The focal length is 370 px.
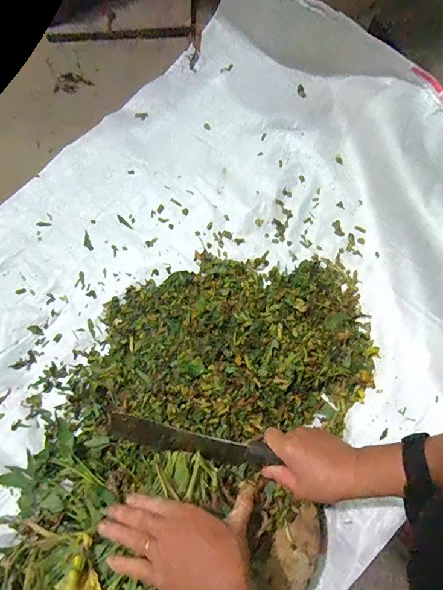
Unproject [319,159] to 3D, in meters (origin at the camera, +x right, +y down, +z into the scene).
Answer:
(0.175, -0.242, 0.668)

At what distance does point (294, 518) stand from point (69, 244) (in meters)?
0.531

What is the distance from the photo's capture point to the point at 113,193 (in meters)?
0.657

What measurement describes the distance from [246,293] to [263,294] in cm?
3.2

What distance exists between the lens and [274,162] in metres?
0.669

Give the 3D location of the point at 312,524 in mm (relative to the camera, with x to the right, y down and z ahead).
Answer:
(112, 280, 456)

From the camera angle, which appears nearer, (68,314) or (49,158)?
(68,314)

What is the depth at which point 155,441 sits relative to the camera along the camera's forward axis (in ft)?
1.601

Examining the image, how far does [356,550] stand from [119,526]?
30.8cm

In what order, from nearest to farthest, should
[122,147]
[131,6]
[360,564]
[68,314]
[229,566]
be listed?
[229,566]
[360,564]
[68,314]
[122,147]
[131,6]

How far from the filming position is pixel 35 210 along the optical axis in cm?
65.1

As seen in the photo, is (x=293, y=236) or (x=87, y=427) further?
(x=293, y=236)

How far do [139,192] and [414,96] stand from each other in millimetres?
507

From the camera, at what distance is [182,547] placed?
0.361 m

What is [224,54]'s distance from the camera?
0.727 meters

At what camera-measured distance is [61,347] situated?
59.2 cm

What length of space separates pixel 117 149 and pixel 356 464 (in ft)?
2.034

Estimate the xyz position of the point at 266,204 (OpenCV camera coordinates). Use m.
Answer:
(0.078, -0.157, 0.646)

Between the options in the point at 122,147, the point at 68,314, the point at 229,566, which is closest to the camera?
the point at 229,566

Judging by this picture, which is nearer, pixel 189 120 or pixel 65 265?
pixel 65 265

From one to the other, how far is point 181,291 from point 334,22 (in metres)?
0.509

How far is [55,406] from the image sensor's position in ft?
1.845

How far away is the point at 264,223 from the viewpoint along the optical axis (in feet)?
2.098
